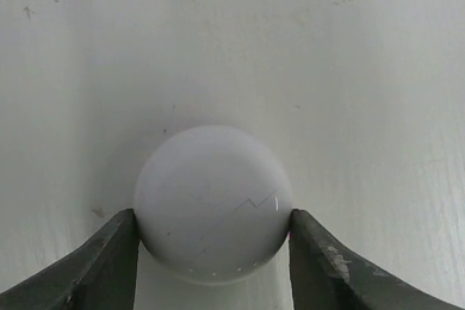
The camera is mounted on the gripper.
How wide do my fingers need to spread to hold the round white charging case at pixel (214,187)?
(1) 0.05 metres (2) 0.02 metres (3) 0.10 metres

(1)

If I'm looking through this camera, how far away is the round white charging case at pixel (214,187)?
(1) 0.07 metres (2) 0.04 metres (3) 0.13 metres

(3)

